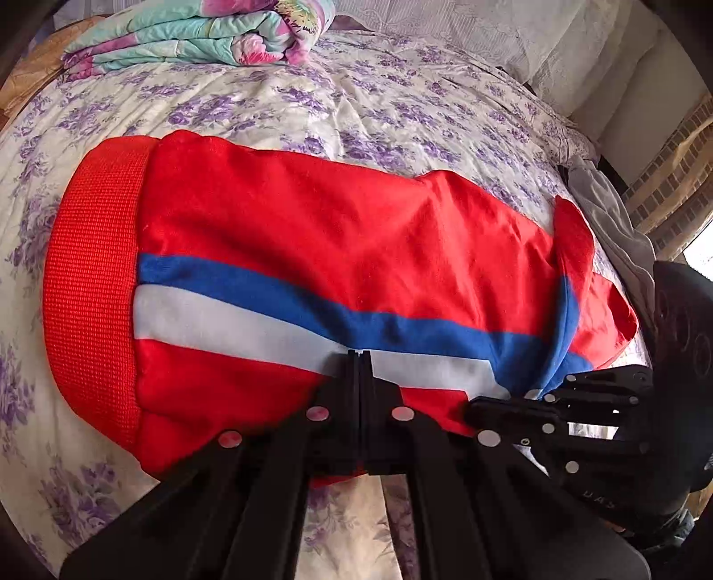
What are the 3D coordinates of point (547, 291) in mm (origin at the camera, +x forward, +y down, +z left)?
(192, -1, -165)

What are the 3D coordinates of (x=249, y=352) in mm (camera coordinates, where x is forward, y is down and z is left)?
(85, 20, 35)

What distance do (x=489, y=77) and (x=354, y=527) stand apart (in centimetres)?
83.6

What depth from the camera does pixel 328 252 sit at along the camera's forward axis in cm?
11.5

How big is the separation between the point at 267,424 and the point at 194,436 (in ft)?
0.085

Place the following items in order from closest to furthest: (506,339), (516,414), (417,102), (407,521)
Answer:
1. (407,521)
2. (516,414)
3. (506,339)
4. (417,102)

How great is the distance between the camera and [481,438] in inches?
2.44

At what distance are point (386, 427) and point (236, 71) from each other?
14.19 inches

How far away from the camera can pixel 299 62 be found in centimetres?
26.1

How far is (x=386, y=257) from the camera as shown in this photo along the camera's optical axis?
0.136m

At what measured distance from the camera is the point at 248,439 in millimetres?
67

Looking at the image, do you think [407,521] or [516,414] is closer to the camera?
[407,521]

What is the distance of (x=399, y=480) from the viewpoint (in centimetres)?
9.3

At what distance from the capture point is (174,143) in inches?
3.04

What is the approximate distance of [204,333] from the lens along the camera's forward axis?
7.7 centimetres

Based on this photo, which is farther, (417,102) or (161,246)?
(417,102)

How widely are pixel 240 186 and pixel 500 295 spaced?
0.560ft
